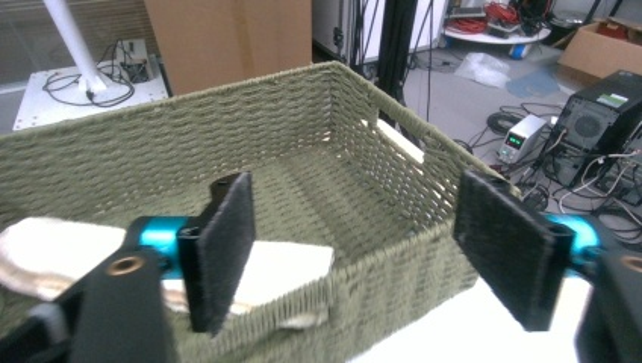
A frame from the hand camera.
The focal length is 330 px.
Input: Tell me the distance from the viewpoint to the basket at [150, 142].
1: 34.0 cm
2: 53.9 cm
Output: 1
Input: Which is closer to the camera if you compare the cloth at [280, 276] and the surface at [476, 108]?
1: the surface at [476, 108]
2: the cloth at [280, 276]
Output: 2
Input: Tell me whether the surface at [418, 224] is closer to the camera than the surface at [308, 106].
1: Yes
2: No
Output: 1
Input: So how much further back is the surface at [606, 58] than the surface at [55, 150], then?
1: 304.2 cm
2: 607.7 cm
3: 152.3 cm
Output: 3
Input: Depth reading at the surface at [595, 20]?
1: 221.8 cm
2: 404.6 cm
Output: 1
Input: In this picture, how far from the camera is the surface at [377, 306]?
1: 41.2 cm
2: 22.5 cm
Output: 2
